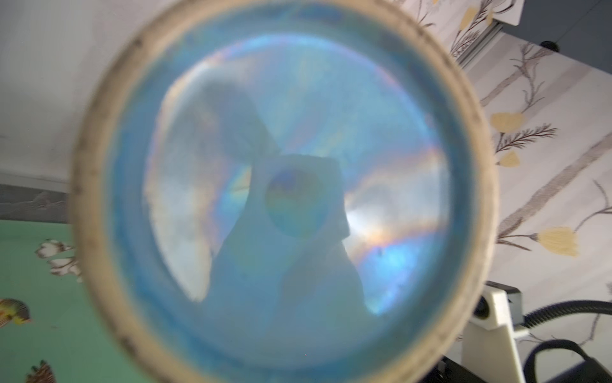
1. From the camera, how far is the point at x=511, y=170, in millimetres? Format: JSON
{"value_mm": 640}
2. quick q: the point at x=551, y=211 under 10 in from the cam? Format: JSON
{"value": false}
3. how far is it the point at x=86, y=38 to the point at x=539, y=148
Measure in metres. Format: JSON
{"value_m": 1.021}
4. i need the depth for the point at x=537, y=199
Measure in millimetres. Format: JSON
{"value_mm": 598}
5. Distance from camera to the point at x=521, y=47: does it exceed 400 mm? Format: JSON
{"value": true}
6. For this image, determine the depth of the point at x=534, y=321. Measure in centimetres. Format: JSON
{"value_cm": 20.5}
